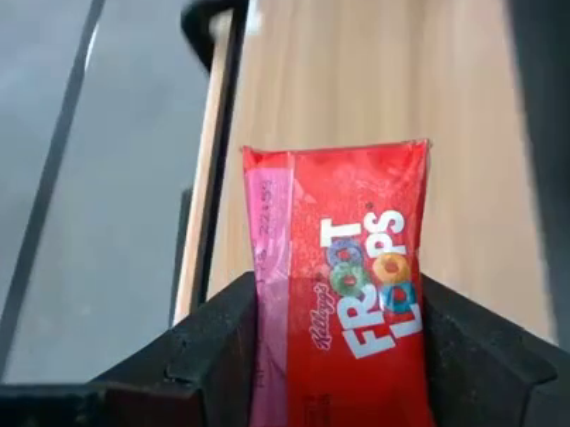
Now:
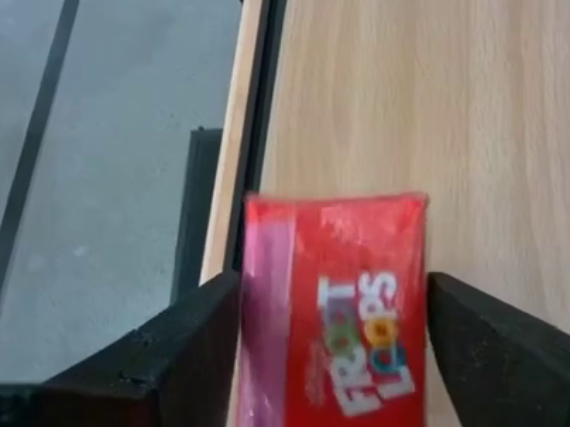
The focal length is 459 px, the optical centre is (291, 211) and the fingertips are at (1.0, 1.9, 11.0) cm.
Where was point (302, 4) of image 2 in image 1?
[250, 79]
